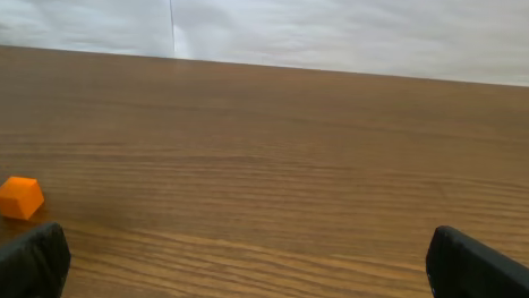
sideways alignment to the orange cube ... Left: 20 cm
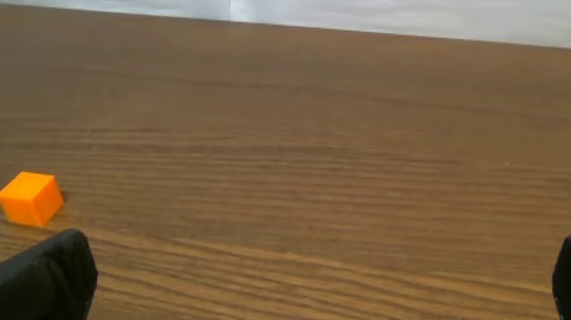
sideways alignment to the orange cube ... Left: 20 cm
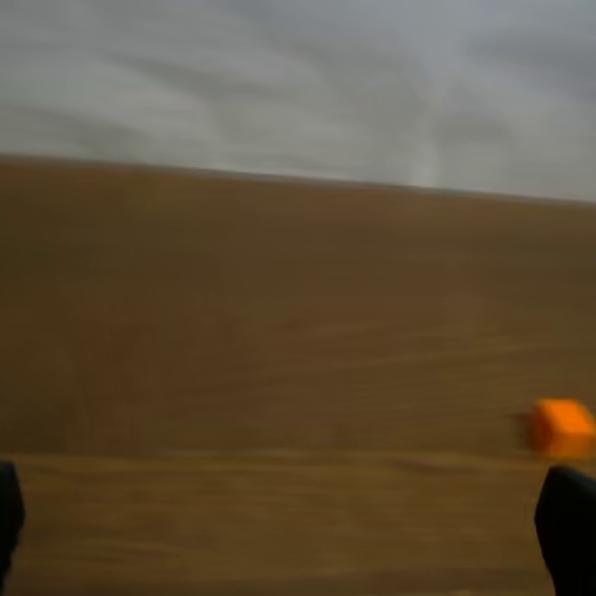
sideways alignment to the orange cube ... Right: 17 cm
